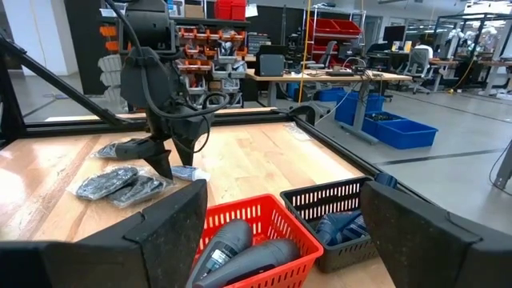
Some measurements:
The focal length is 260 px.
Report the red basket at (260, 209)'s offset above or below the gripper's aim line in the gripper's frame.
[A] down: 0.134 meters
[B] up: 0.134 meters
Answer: [A] down: 0.134 meters
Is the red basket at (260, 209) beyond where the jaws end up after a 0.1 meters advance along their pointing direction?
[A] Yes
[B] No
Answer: [A] Yes
